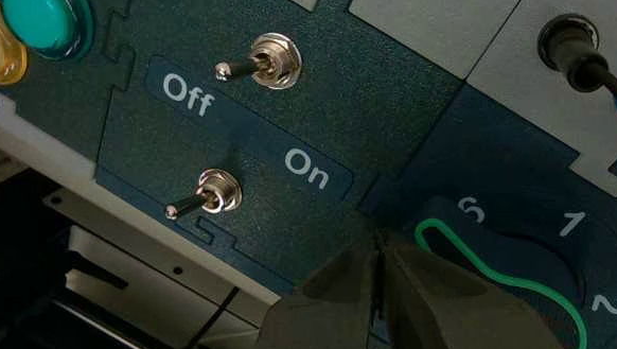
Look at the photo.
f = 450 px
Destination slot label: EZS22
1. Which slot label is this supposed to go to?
EZS22
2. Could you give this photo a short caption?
A gripper hovers over a dark control panel with metal toggle switches and a numbered dial.
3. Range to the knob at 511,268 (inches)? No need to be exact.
The camera is 5 in from the knob at 511,268.
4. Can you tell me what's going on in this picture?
It's a tilted close-up of a dark panel with two metal toggle switches, printed labels, a green-outlined dial and a round teal button, with dark gripper jaws reaching in from the bottom edge.
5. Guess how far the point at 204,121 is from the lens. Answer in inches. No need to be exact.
Estimated at 6 in.
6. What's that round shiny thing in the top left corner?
A teal button
